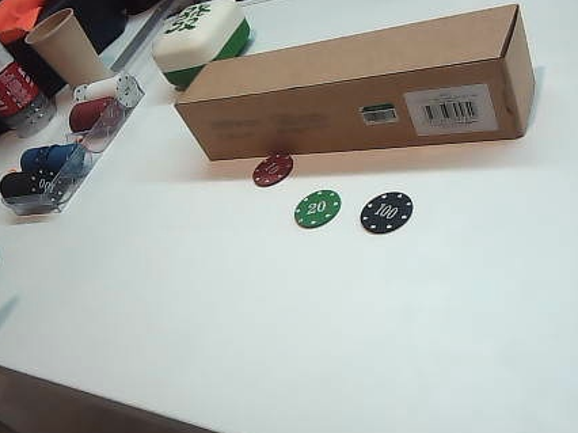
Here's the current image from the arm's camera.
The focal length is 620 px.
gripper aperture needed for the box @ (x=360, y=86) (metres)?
around 0.091m
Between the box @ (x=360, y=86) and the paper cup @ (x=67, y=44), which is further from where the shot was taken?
the paper cup
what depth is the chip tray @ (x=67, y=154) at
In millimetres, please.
around 669mm
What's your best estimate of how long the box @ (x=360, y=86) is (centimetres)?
around 29.5cm
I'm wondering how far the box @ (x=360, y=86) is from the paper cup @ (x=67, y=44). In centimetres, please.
around 51.4cm
